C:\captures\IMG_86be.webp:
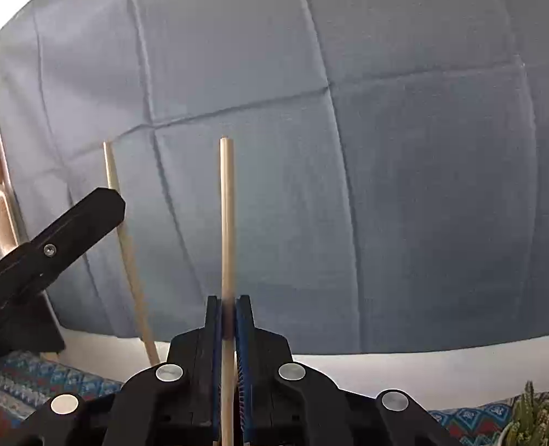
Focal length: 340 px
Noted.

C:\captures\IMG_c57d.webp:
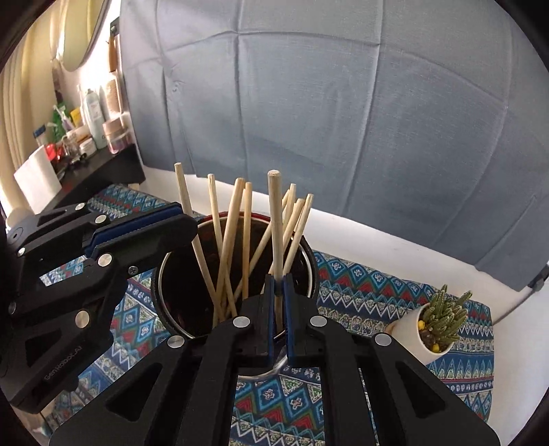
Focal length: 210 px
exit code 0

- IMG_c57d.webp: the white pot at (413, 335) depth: 178 mm
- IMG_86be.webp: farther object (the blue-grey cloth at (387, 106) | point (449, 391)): point (449, 391)
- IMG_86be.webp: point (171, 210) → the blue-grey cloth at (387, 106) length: 275 mm
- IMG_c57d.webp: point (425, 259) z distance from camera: 355 mm
